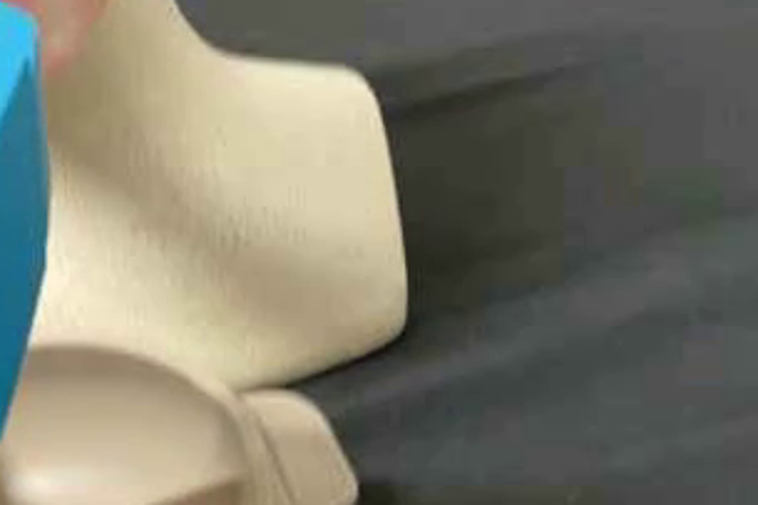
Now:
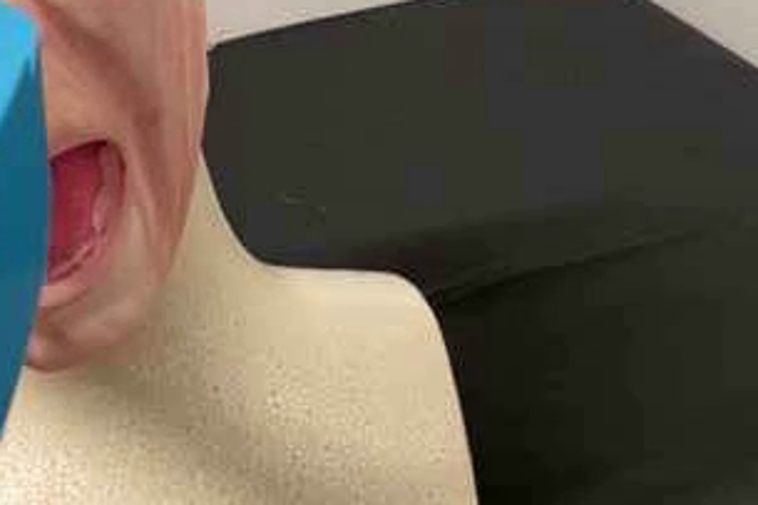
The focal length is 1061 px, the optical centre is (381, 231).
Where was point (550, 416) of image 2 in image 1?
[484, 205]
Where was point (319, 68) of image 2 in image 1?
out of view
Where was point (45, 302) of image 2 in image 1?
out of view
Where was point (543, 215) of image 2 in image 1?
[499, 43]
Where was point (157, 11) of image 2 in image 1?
out of view
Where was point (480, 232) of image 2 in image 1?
[438, 59]
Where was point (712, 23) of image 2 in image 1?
out of view
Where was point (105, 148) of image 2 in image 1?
out of view
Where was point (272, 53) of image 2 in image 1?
out of view
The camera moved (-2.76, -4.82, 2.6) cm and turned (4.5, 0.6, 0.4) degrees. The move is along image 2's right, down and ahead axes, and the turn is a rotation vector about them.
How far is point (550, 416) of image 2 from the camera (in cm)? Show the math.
Match in image 1: (484, 205)
Lens distortion: small
With the camera's turn undone = (484, 205) rotated by (-4.5, -0.6, -0.4) degrees = (473, 288)
Shift in y = 288 - 416 = -128 px
Pixels from centre = 288 - 231 = 57 px
Depth = (focal length · move down - pixels from centre · move ahead) / shift = (1061 · (-4.82) - 57 · 2.6) / (-128) = (-5114.02 - 148.2) / (-128) = -5262.22 / (-128) = 41.1 cm
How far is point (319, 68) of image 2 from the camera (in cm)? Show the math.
Match in image 1: out of view, so can't triangulate
Depth by eye ≈ 84.9 cm
